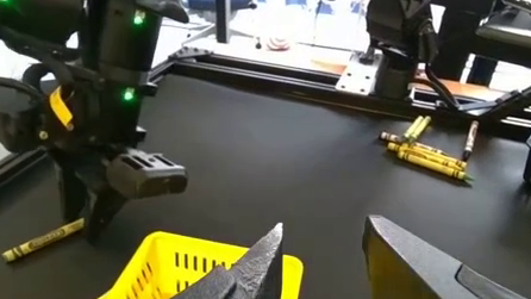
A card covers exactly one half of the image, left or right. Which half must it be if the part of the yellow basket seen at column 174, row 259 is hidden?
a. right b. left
b
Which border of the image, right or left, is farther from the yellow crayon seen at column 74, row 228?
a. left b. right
b
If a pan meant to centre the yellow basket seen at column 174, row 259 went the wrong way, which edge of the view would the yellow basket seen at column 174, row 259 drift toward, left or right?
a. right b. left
b
